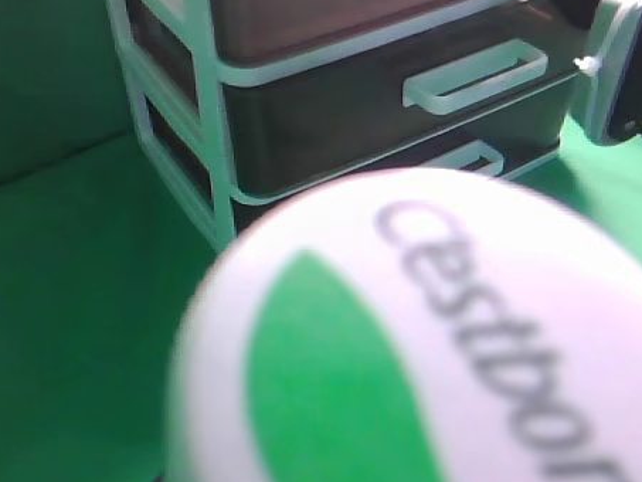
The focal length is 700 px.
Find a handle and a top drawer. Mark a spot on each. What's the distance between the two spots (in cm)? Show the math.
Handle: pixel (482, 75), depth ≈ 48.7 cm
Top drawer: pixel (268, 19), depth ≈ 37.6 cm
Offset in the image plane ≈ 13.9 cm
Depth offset = 48.7 - 37.6 = 11.1 cm
Total distance = √(offset in the image plane² + depth offset²) = √(13.9² + 11.1²) = 17.8 cm
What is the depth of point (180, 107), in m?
0.51
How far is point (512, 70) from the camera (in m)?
0.49
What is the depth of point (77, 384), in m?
0.49
